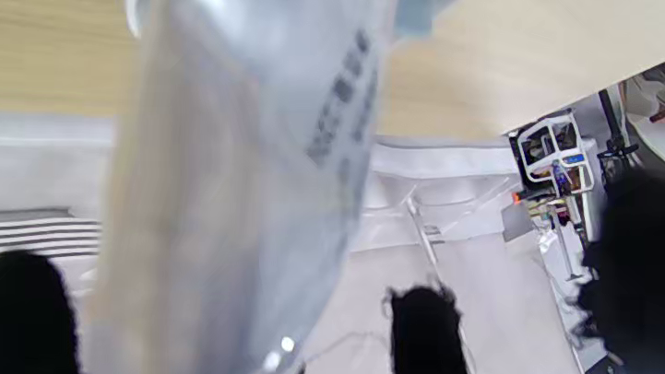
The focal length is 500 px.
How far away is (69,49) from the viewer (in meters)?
0.332

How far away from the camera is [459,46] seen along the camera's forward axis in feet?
1.598

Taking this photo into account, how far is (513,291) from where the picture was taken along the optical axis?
3.190ft

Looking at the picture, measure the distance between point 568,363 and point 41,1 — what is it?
1.087 meters

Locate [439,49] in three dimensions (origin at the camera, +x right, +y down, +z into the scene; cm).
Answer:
(9.9, -12.5, 48.3)

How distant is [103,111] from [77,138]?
0.037 metres

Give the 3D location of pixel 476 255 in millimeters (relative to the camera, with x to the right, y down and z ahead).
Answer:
(265, 128, 920)

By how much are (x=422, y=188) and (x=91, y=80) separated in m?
0.587

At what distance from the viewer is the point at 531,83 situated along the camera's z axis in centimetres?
66.2

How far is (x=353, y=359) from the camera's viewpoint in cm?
58.7

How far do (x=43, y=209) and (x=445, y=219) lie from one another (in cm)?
64.8

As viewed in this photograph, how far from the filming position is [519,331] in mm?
923

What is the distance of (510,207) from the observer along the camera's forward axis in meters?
1.072

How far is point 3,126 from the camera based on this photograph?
0.396m

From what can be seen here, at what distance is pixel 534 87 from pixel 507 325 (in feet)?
1.468

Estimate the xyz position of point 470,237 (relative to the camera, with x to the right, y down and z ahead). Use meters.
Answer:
(0.258, 0.096, 0.934)

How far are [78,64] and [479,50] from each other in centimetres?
35.4

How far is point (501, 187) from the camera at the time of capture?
41.62 inches
